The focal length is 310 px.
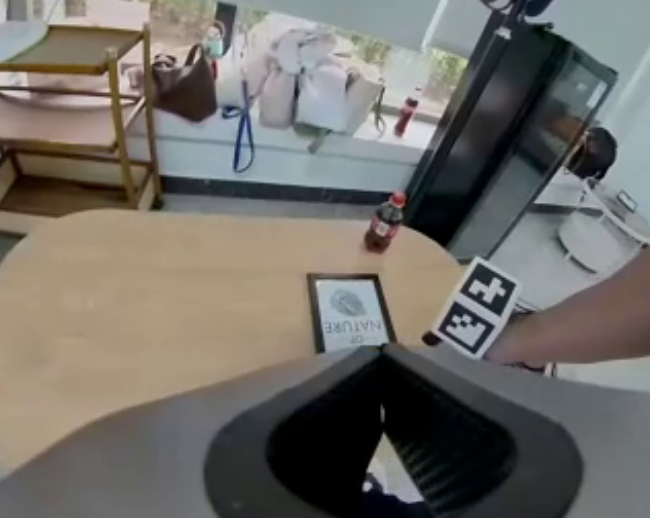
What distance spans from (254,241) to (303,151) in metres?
0.679

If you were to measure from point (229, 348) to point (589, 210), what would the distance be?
2.343m

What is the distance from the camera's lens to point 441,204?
1173 millimetres

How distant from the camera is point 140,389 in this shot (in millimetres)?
435

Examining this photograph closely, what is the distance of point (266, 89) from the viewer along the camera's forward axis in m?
1.008

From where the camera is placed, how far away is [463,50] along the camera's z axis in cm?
111.9

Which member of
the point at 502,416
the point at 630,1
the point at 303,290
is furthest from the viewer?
the point at 630,1

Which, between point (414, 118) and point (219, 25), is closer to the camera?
point (219, 25)

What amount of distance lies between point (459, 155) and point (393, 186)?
0.505 metres

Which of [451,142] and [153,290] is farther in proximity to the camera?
[451,142]

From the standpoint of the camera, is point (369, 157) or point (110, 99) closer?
point (110, 99)

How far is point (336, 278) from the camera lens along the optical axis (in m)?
0.648

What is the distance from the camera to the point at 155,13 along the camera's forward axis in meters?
0.980

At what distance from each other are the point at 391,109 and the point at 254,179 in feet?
2.393

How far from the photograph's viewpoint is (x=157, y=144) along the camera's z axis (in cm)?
107.5

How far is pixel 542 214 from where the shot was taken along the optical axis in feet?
6.348

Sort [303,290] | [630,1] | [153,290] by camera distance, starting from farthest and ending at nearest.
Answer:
[630,1]
[303,290]
[153,290]

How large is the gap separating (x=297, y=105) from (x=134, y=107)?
53.5cm

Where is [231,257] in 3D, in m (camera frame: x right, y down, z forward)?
(-0.184, 0.001, 0.619)

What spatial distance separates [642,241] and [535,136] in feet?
3.960

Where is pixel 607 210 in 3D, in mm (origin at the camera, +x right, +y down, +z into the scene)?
(1575, -192, 1312)

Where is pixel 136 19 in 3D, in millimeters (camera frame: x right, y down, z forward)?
(-886, -990, 1031)

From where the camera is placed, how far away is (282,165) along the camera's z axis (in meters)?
1.251
